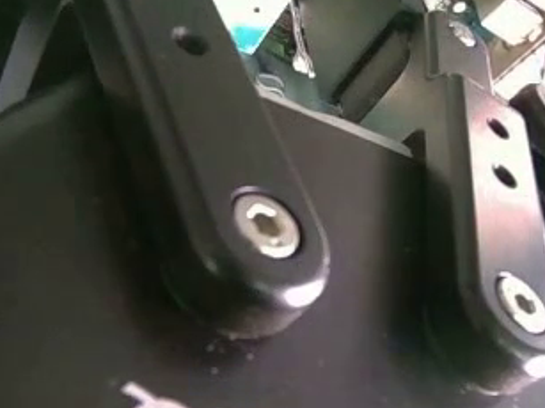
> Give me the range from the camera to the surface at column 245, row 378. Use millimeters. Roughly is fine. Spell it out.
sixty-nine millimetres
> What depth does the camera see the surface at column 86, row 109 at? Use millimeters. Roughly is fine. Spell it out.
eighty-six millimetres
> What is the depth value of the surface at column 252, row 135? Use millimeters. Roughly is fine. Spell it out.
eighty-four millimetres
